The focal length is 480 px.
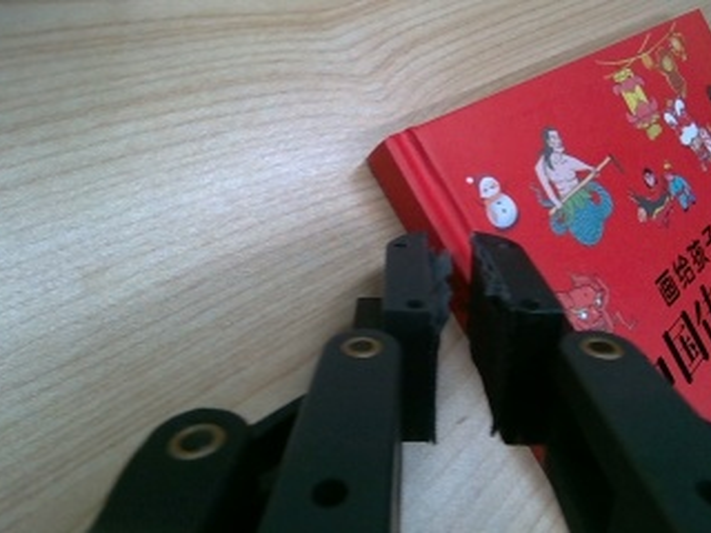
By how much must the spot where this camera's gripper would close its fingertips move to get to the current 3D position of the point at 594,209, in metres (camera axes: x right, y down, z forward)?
(0.042, -0.017, 0.012)

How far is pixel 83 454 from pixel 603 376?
8.1 cm

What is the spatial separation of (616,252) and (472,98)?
0.192ft

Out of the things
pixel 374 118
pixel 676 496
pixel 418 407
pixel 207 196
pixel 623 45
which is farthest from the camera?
pixel 623 45

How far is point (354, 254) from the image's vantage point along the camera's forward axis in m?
0.11

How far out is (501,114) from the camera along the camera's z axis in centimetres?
11.3

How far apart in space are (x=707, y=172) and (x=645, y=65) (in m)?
0.04

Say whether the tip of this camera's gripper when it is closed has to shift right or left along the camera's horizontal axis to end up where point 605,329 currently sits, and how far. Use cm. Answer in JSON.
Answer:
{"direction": "right", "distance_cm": 3.9}

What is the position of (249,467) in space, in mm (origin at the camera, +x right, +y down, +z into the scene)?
(-13, 25, 61)

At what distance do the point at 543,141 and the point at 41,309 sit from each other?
0.11 meters

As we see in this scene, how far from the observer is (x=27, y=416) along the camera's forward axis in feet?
0.26

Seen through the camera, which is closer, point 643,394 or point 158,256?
point 643,394

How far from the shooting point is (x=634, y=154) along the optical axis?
5.52 inches

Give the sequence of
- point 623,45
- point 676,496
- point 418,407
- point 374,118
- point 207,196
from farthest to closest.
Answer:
point 623,45, point 374,118, point 207,196, point 418,407, point 676,496

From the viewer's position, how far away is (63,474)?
8.1 centimetres

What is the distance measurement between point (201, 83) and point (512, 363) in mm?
84

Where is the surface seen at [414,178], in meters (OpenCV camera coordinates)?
(0.012, -0.018, 0.097)

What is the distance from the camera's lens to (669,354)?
12.1cm

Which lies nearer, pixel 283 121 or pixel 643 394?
pixel 643 394

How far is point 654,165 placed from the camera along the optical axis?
0.14 m

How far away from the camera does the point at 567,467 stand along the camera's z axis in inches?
2.68

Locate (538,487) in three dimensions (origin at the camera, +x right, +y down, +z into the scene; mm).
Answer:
(45, 55, 115)

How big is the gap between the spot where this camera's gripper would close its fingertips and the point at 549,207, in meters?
0.03

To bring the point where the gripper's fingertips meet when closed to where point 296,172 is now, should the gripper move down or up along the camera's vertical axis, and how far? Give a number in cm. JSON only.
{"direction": "up", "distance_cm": 2.3}

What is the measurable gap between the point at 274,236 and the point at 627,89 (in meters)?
0.13

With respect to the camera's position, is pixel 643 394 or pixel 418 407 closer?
pixel 643 394

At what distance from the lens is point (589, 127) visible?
13.2 centimetres
